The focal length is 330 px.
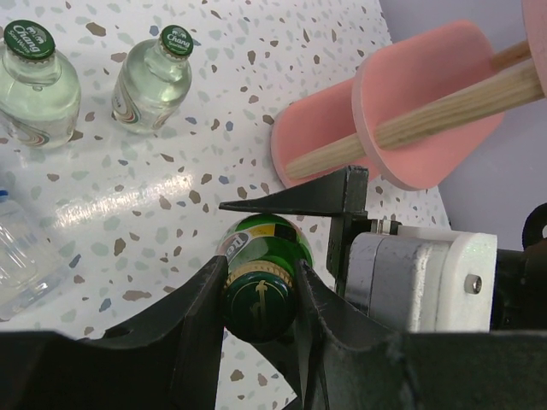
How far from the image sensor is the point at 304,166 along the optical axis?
0.46m

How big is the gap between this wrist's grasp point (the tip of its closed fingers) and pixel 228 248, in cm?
2.1

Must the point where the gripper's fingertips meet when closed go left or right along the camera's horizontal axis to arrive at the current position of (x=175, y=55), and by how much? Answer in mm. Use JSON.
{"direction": "left", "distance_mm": 78}

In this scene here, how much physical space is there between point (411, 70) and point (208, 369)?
42.7cm

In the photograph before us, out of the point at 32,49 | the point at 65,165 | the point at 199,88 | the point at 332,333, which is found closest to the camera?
the point at 332,333

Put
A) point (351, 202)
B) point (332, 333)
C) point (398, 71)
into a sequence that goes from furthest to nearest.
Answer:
point (398, 71) → point (351, 202) → point (332, 333)

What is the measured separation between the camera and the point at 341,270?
189mm

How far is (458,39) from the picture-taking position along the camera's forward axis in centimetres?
49.6

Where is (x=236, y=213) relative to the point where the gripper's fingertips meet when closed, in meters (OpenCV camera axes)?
(-0.052, -0.016, 0.322)

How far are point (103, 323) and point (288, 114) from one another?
1.219 ft

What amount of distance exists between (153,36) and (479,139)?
48.6cm

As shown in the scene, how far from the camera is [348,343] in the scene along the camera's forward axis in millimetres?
61

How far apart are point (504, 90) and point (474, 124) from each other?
267mm

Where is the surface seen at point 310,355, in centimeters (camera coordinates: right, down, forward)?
(0.9, 4.1, 9.1)

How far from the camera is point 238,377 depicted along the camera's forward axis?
1.442ft

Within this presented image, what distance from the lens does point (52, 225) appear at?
0.35 metres

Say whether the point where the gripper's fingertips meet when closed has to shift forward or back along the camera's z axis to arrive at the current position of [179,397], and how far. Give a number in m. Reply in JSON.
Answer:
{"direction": "back", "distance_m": 0.073}

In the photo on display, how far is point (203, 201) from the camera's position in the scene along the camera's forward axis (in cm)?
44.7

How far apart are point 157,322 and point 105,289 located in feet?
1.11

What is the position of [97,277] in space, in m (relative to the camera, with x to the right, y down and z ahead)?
(-0.200, 0.077, 0.366)

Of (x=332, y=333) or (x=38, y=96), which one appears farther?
(x=38, y=96)

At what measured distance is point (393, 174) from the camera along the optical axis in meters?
0.37

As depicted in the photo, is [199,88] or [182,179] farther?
[199,88]

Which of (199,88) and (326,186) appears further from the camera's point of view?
(199,88)

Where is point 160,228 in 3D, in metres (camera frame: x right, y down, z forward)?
(-0.146, 0.026, 0.410)

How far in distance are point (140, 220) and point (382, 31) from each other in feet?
2.16

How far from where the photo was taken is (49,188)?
352 mm
